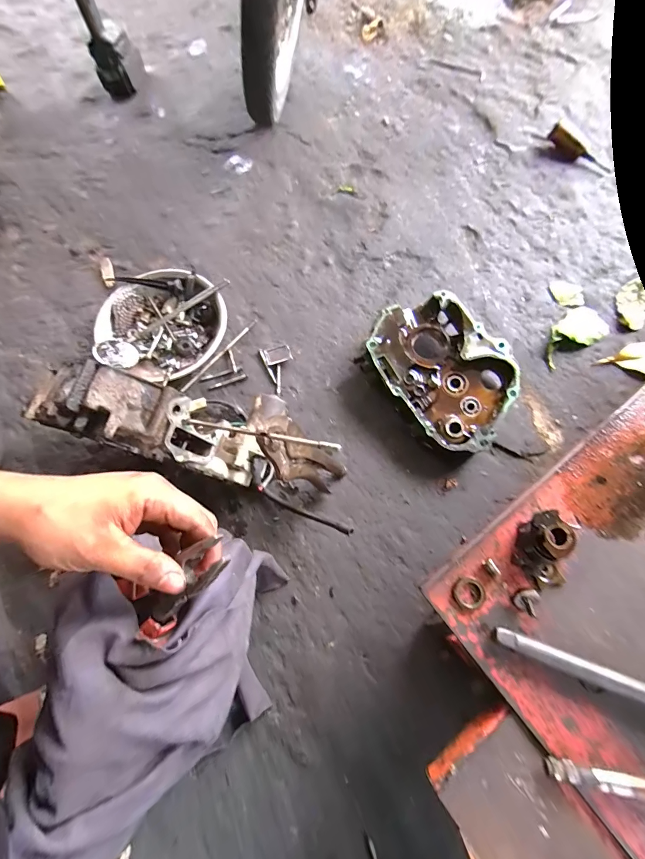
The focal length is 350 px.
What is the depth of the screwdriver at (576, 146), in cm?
70.7
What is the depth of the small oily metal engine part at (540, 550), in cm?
30.3
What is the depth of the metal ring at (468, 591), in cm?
30.6
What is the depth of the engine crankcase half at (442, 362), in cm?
52.9
